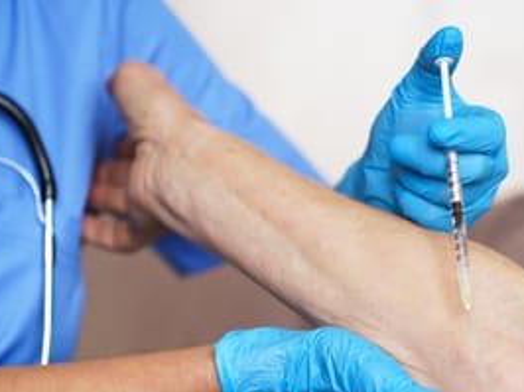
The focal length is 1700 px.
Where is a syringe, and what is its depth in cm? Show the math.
Location: (456, 196)
Edge pixels: (442, 58), (467, 310)
Apparent size = √((467 - 442)² + (310 - 58)²) = 253 px
Real size ≈ 15.6 cm
Distance from the camera = focal length · real size / apparent size = 1700 · 15.6 / 253 = 104.8 cm
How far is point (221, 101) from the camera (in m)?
1.363
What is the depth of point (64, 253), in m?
1.238
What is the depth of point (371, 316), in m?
1.079
